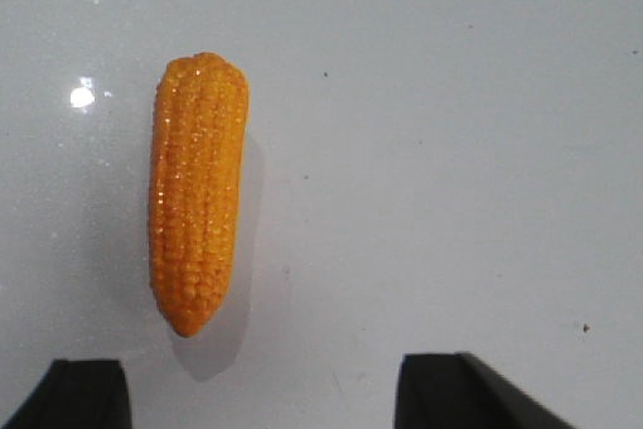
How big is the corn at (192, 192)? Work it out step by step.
Real size ≈ 13.5 cm
Opposite edges: (179, 333), (206, 53)
Apparent size = sqrt((206 - 179)^2 + (333 - 53)^2) = 281 px
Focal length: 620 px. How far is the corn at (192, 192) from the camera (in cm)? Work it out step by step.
Distance from the camera = focal length * real size / apparent size = 620 * 13.5 / 281 = 29.8 cm
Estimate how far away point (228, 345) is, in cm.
29.9
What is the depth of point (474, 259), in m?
0.32
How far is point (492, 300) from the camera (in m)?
0.32
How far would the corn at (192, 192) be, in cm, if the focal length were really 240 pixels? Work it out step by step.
Distance from the camera = focal length * real size / apparent size = 240 * 13.5 / 281 = 11.5 cm
